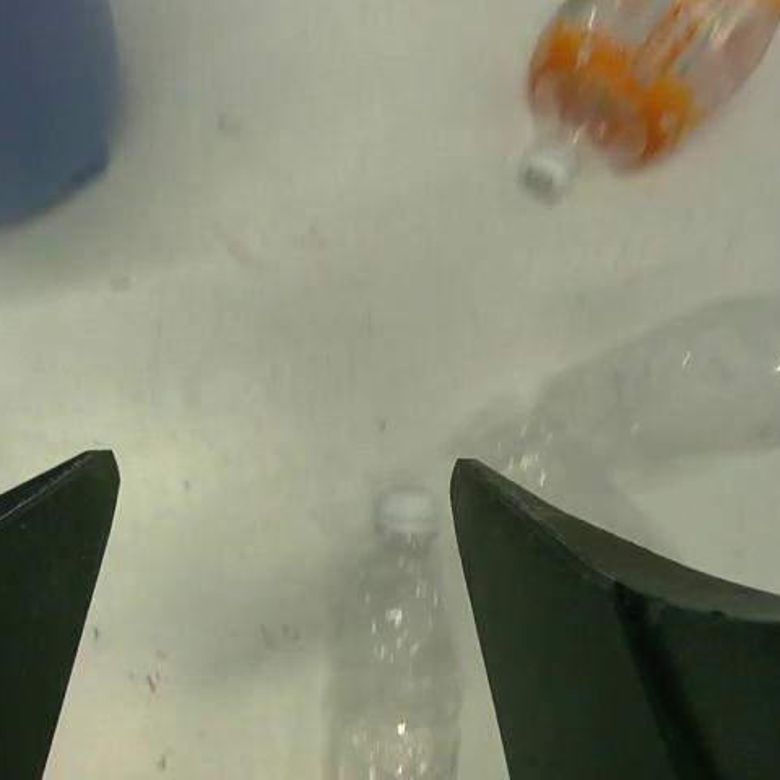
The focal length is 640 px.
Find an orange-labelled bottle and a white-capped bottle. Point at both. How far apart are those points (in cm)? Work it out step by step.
Orange-labelled bottle: pixel (647, 67), depth ≈ 38.1 cm
White-capped bottle: pixel (395, 652), depth ≈ 36.9 cm
Gap across the image ≈ 38.0 cm
Depth gap = 38.1 - 36.9 = 1.2 cm
Distance = sqrt(gap across the image^2 + depth gap^2) = sqrt(38.0^2 + 1.2^2) = 38.0 cm
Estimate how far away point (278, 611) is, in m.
0.369
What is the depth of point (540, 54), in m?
0.410
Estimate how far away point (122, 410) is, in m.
0.385
